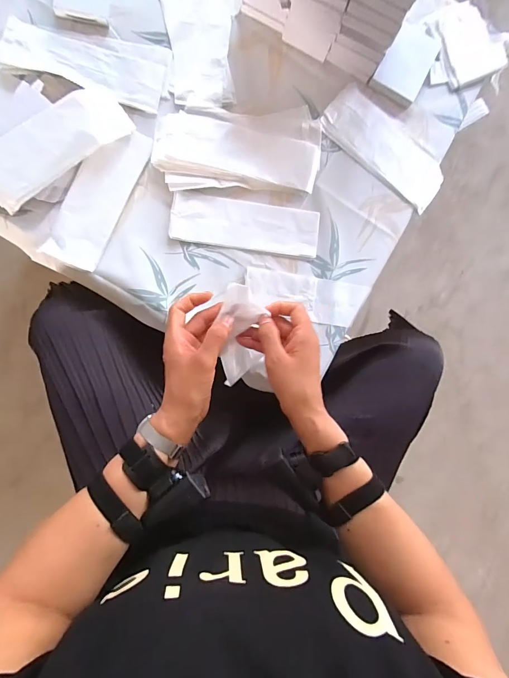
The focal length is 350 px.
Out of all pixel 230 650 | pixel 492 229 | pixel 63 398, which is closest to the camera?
pixel 230 650

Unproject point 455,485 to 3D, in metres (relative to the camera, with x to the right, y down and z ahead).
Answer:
(0.678, 0.495, 1.192)

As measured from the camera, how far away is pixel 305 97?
25.62 inches

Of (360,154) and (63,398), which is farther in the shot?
(360,154)

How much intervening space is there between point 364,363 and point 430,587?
0.346 meters

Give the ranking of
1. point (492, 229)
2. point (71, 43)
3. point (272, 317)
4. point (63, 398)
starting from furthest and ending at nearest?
point (492, 229)
point (71, 43)
point (63, 398)
point (272, 317)

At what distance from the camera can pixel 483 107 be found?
48.53 inches

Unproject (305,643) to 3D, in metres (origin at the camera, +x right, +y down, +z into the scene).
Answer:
(0.032, 0.191, 0.222)

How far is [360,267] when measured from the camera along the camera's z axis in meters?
0.639

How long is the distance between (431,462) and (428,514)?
182 mm

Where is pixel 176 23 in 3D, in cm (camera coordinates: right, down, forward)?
(-13.6, -55.4, 62.0)

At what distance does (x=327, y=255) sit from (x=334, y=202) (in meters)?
0.100

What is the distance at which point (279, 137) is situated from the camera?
2.046 feet

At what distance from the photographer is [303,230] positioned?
0.637 metres

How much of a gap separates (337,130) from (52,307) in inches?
23.05

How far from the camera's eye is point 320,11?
567mm

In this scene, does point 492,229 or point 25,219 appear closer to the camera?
point 25,219

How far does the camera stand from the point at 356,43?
1.937 ft

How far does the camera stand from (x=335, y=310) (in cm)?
63.2

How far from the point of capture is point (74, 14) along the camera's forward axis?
59.9 centimetres

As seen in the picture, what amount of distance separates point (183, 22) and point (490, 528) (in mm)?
1627

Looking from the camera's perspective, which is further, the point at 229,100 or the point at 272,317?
the point at 229,100

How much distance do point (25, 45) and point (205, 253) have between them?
1.456 feet
